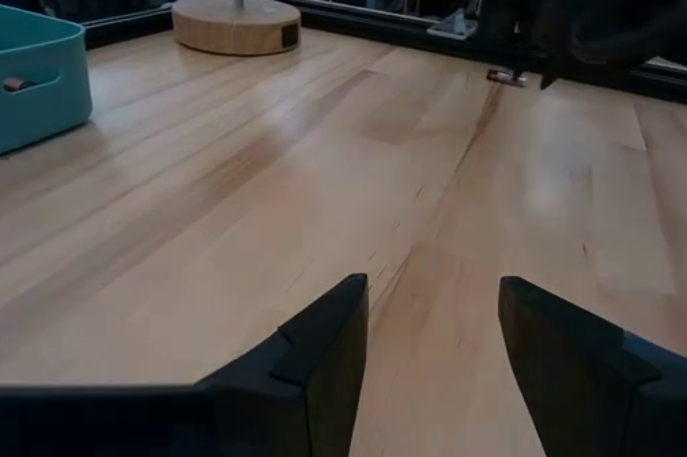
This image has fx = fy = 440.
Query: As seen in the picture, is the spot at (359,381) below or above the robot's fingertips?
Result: Below
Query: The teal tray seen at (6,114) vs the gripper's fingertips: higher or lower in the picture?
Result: Higher
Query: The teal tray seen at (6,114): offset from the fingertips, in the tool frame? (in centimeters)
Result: Left by 23.5 cm, then up by 2.4 cm, then forward by 16.1 cm
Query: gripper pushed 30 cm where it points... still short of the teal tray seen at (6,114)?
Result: No
